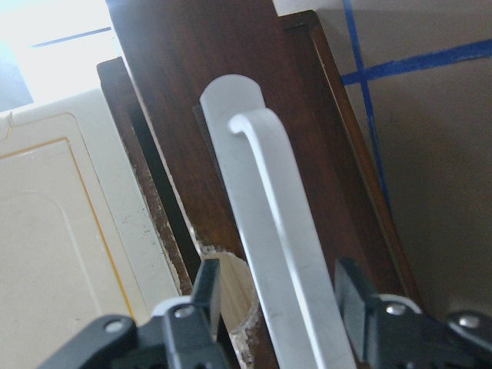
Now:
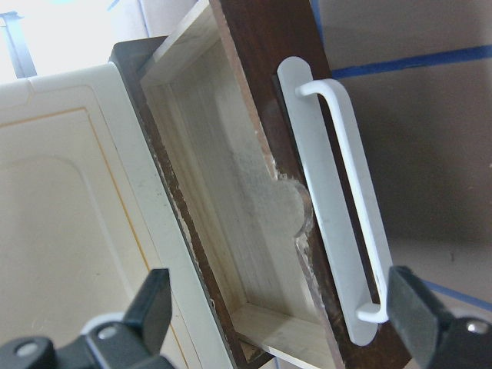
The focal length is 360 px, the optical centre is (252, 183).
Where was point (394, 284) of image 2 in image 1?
on the gripper
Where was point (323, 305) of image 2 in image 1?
out of view
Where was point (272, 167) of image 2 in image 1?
[192, 237]
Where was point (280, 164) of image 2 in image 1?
[203, 233]
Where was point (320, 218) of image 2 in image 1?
[267, 310]
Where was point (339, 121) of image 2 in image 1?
[265, 179]
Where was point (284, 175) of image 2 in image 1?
[211, 248]
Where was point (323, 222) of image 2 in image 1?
[271, 316]
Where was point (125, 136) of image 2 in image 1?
[109, 167]
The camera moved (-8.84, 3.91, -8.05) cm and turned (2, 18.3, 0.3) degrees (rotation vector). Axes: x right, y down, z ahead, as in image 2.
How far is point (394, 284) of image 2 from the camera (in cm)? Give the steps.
Same point in image 1: it moves with the camera, so can't triangulate
Depth ≈ 13.5 cm
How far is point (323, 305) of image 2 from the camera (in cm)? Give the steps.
Same point in image 1: out of view, so can't triangulate
Depth ≈ 23.6 cm
